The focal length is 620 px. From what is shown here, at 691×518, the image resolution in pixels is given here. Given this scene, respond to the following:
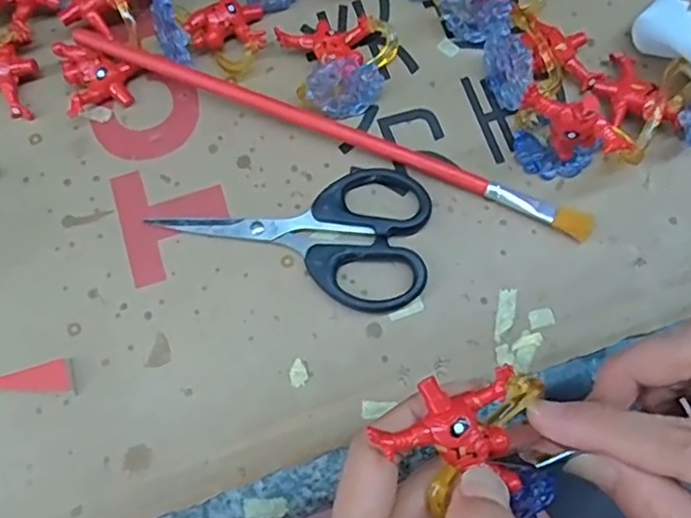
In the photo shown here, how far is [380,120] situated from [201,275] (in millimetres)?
115

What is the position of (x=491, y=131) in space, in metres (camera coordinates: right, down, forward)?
(0.071, -0.062, 0.303)

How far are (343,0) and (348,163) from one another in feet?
0.31

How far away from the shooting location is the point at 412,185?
28.7cm

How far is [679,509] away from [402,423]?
84 millimetres

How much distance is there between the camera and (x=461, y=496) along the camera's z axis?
0.19 meters

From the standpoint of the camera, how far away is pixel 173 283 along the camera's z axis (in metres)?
0.28

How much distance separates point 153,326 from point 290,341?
6.2 cm

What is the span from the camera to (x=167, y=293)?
0.28 m

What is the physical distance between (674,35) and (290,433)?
241 millimetres

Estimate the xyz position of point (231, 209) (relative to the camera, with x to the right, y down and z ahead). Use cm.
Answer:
(-5.4, -2.3, 29.2)

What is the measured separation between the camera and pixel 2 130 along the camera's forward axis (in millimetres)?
308

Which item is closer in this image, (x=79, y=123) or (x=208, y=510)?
(x=208, y=510)

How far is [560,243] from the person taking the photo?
0.28m

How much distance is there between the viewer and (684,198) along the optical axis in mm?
289

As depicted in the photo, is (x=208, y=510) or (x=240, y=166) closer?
(x=208, y=510)

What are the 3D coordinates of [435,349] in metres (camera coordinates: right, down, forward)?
(0.040, 0.040, 0.274)

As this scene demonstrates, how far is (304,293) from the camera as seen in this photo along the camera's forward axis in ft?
0.92

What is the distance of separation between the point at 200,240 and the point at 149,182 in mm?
41

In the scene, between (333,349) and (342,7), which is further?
(342,7)

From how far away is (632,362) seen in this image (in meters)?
0.20
